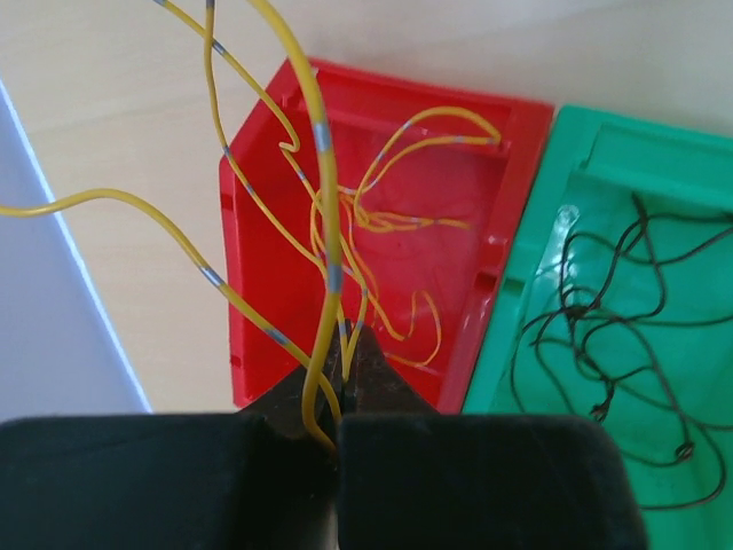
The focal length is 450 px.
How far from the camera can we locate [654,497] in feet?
0.69

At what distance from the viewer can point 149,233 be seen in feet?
1.09

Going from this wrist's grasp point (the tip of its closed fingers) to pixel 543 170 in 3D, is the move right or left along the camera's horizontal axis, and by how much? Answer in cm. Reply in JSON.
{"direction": "right", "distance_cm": 6.8}

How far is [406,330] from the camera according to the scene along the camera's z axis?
27.3cm

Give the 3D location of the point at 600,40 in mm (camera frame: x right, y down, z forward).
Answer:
(94, -98, 181)

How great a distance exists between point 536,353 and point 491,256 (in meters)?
0.11

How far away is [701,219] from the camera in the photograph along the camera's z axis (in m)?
0.19

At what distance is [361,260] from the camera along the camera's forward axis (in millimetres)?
265

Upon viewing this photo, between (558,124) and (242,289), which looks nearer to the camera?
(558,124)

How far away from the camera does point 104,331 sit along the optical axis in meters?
0.41

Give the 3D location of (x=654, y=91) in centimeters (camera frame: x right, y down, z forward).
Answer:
(11.7, -7.8, 18.1)

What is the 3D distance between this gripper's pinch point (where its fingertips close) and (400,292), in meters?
0.12

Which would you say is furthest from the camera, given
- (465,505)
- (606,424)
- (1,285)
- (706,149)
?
(1,285)

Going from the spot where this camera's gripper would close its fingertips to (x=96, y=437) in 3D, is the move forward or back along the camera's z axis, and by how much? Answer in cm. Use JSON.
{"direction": "back", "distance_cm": 11.7}

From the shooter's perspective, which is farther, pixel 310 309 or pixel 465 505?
pixel 310 309

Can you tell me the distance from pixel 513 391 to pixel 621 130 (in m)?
0.14

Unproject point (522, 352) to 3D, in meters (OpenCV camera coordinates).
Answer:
(0.083, 0.038, 0.242)

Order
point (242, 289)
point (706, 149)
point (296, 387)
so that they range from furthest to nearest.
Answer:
point (242, 289)
point (706, 149)
point (296, 387)

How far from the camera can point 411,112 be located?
0.18 metres

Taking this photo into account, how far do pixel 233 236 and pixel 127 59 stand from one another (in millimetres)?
162

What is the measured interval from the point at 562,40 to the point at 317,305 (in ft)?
0.59

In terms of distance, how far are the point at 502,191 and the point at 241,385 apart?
16.7 centimetres

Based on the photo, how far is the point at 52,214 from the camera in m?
0.37

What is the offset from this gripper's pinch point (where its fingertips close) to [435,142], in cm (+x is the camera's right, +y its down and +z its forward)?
(3.2, -7.1, 2.8)

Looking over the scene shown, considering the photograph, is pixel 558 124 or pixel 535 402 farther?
pixel 535 402

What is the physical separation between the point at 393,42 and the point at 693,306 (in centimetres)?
18.7

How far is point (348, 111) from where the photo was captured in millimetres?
191
